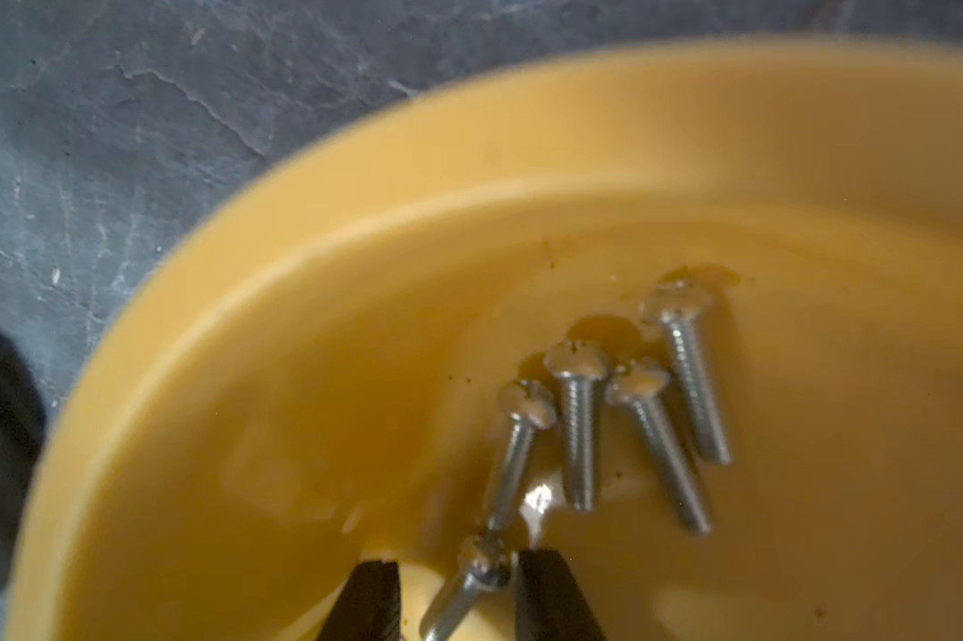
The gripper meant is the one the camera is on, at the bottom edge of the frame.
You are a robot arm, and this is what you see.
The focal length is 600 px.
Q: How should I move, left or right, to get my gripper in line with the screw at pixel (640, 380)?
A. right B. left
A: A
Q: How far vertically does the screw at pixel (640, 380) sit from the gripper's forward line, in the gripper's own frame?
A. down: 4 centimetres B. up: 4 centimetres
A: B
